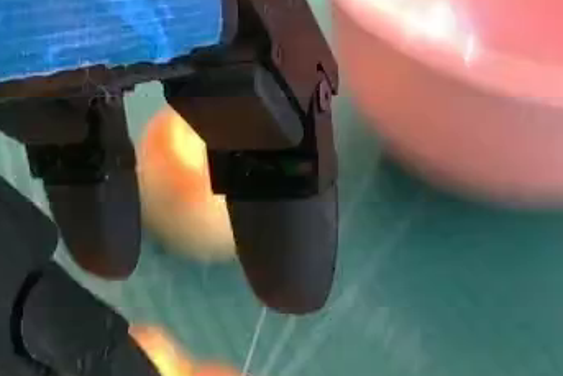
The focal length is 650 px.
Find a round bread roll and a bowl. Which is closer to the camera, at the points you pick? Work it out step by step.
Round bread roll: at (184, 214), depth ≈ 26.2 cm
Bowl: at (542, 55), depth ≈ 37.7 cm
Comparison: 26.2 < 37.7
Closer: round bread roll
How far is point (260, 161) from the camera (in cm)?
12.7
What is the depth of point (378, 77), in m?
0.27
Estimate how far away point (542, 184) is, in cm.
25.8
